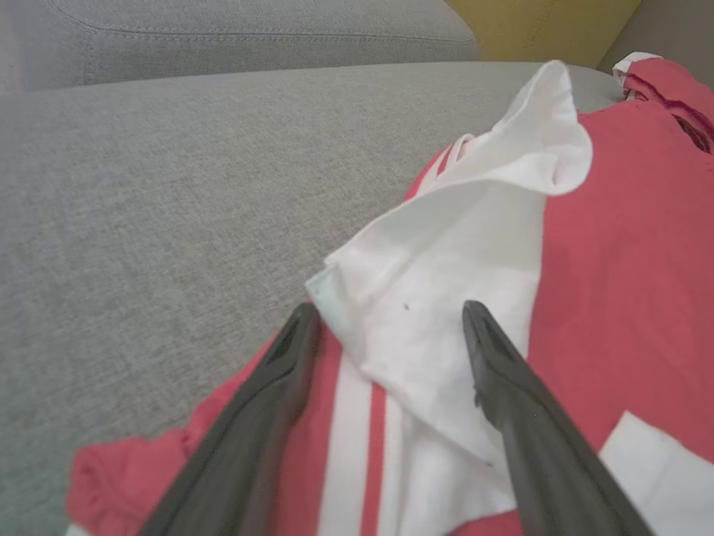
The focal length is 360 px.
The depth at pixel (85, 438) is 0.085 meters.
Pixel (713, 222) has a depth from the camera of 0.214 meters.
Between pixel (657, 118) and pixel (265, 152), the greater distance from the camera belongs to pixel (657, 118).
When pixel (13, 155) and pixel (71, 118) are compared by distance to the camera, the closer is pixel (13, 155).
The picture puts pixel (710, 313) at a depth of 0.156 meters.
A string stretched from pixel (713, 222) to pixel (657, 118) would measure 0.114 meters.
